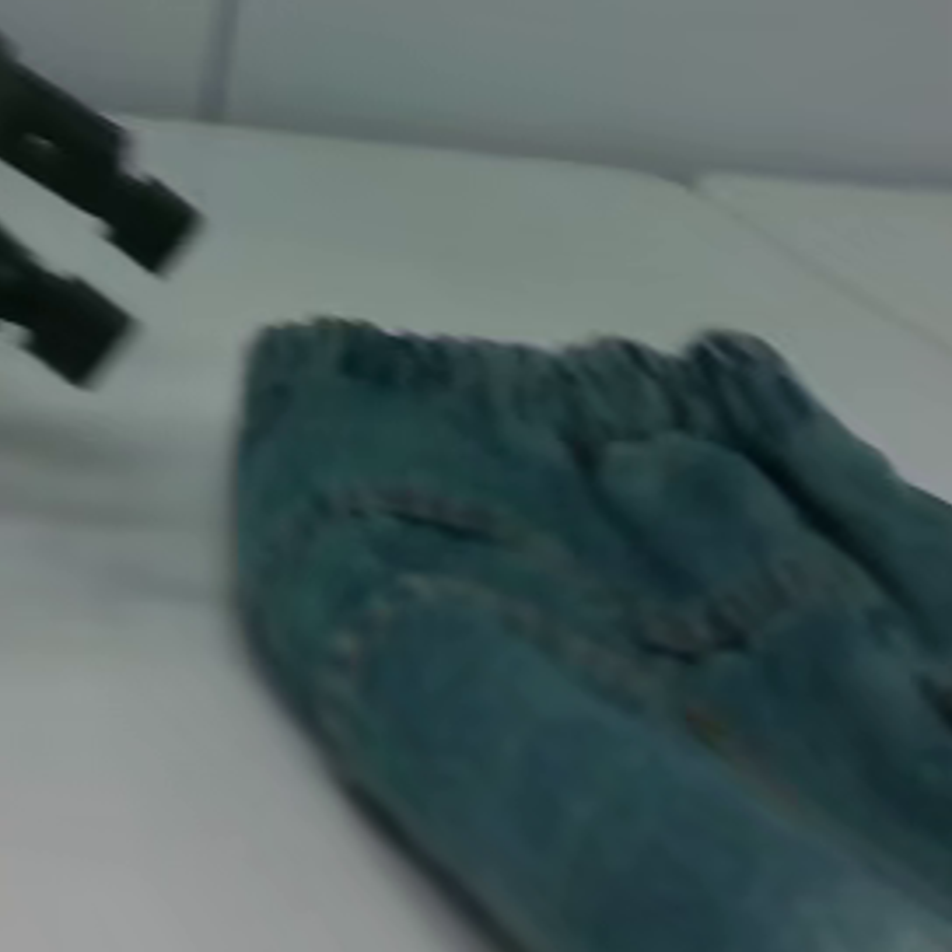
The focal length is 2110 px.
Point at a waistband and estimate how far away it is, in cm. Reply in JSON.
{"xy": [519, 376], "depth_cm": 46.6}
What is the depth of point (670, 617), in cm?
41.2
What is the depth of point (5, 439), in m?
0.505
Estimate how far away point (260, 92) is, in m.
0.840
